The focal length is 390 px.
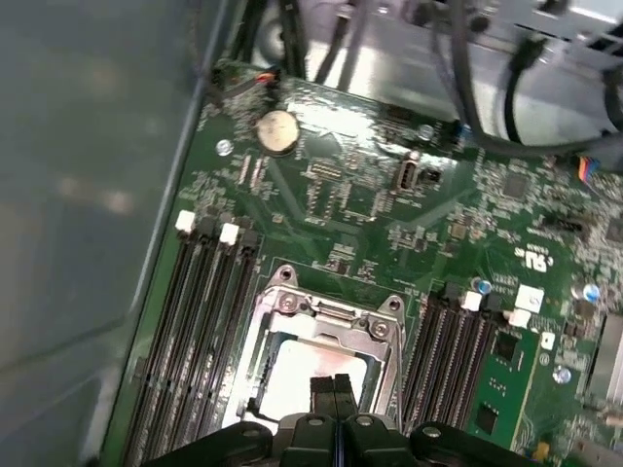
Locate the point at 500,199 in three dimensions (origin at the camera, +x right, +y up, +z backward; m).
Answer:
(0.097, 0.019, -0.195)

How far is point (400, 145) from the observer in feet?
0.636

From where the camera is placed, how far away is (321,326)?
18.4 cm

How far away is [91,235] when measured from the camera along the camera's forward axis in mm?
128

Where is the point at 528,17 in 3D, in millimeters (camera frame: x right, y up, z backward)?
(69, 70, -121)

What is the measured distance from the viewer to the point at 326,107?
0.193 m

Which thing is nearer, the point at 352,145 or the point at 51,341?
the point at 51,341

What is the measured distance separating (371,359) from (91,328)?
122 millimetres

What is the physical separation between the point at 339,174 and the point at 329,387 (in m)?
0.100

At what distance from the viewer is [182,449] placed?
92 millimetres

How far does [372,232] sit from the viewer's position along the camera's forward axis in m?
0.193

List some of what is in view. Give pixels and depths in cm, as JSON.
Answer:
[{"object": "green motherboard", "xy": [369, 195], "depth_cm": 19.3}, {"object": "coin battery", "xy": [275, 132], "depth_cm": 18.6}, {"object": "cpu", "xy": [292, 374], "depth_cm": 18.2}, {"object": "cover", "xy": [321, 311], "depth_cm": 18.5}]

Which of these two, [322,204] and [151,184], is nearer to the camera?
[151,184]

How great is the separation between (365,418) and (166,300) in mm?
113

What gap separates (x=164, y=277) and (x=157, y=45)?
104 millimetres

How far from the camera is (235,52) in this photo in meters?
0.205

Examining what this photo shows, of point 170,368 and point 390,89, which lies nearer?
point 170,368

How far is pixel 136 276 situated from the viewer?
17.6cm
